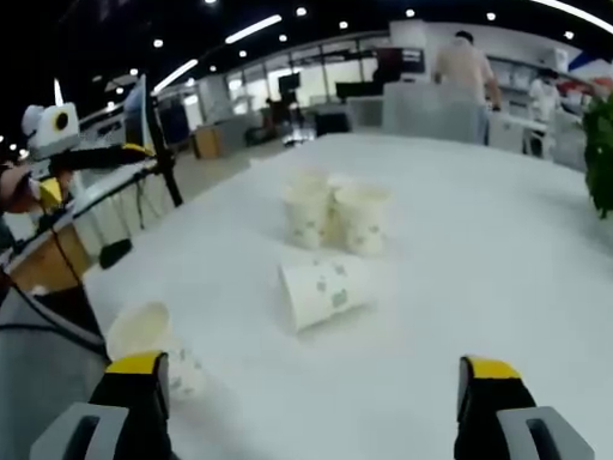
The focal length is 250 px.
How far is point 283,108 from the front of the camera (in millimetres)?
4877

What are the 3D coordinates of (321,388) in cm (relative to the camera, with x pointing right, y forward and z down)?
(1.3, 19.2, 13.9)

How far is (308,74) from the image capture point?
4854mm

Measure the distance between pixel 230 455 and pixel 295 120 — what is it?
5397 mm

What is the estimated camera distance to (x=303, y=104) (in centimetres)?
500.5

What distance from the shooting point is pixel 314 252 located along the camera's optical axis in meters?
0.377

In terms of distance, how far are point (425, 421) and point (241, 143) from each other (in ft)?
17.621

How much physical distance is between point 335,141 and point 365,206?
0.839 metres

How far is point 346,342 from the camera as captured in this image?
0.232 m

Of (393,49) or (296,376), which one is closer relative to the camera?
(296,376)

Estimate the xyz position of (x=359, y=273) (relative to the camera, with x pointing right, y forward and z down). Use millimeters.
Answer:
(54, 250, 44)

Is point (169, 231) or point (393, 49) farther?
point (393, 49)

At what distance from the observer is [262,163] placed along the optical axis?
903mm

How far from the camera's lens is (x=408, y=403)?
0.163 meters

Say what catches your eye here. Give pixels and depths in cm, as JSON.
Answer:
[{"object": "white table", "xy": [491, 278], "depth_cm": 26.1}, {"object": "patterned cup", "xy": [321, 290], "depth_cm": 23.1}]

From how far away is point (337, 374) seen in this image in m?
0.202

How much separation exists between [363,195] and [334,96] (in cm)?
511.4

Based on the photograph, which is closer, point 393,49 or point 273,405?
point 273,405
